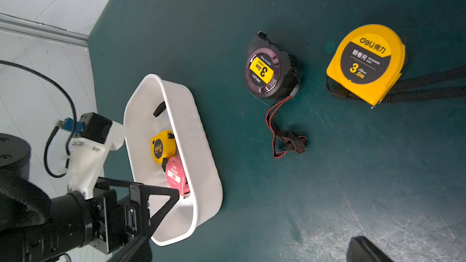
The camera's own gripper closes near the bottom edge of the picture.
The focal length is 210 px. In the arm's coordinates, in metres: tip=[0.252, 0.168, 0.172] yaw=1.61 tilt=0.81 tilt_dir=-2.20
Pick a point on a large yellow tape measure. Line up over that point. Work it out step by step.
Large yellow tape measure: at (367, 65)
Where the gripper would land: (346, 183)
Error right in the image ≈ 0.024 m
Error up in the image ≈ 0.106 m
Image right, in the arm's axes = (cos(yaw), sin(yaw)) = (cos(1.61), sin(1.61)) = (-0.039, 0.999)
Image up, in the arm's axes = (-sin(yaw), cos(yaw)) = (-0.999, -0.039)
Move = error right × image right + error up × image up = 0.024 × (-0.039, 0.999) + 0.106 × (-0.999, -0.039) = (-0.107, 0.020) m
Target = tip + move = (0.252, 0.168) + (-0.107, 0.020) = (0.145, 0.188) m
Length of the move = √((-0.107)² + 0.020²) = 0.109 m
Lined up before the move (within 0.02 m)? 0.109 ≥ 0.02, so no
